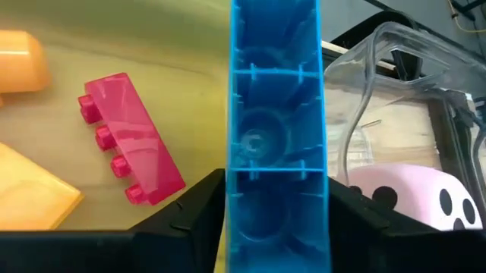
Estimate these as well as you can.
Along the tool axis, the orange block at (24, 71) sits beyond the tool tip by 13 mm.
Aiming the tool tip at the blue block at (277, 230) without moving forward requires 4 mm right and 19 mm down.
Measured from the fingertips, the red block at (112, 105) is 78 mm away.
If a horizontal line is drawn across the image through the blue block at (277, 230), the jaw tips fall above it.
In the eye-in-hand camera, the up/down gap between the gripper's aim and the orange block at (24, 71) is 47 mm up.
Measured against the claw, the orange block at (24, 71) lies left.
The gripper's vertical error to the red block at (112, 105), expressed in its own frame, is 31 mm up.
